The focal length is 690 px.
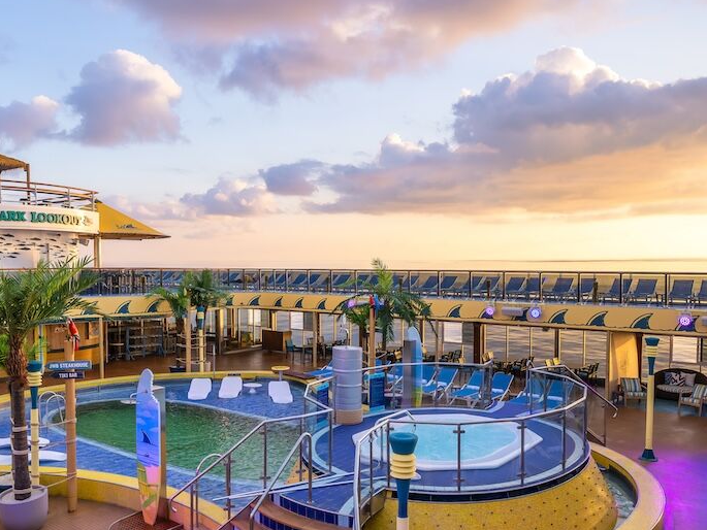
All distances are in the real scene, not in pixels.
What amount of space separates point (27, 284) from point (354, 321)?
41.6 ft

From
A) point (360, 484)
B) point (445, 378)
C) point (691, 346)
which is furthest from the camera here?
point (691, 346)

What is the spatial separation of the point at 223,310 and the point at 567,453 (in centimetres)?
2426

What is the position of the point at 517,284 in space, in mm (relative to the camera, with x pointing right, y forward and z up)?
(6013, 26233, -789)

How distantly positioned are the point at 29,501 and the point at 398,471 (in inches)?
298

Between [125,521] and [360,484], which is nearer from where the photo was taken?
[360,484]

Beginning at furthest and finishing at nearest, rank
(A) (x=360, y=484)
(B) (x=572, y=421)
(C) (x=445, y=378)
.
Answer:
1. (C) (x=445, y=378)
2. (B) (x=572, y=421)
3. (A) (x=360, y=484)

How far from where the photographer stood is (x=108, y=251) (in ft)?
179

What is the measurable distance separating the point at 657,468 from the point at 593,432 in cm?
225

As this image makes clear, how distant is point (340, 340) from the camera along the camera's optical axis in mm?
34738

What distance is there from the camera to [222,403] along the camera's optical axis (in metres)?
21.0

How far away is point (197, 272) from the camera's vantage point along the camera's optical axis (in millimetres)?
26410

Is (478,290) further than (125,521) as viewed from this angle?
Yes

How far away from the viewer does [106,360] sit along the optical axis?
3020cm

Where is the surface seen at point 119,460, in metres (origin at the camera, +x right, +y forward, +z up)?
(-5.39, 15.41, -4.51)

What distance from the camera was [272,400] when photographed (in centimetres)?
2118

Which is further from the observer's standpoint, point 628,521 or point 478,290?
point 478,290

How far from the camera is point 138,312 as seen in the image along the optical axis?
2830cm

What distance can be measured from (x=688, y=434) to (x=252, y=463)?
37.6ft

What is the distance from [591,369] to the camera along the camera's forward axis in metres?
25.8

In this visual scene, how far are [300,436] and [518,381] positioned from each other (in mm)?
14210

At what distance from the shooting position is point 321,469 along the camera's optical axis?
11.7m

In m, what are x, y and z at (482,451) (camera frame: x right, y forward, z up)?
(2.10, 11.50, -3.11)
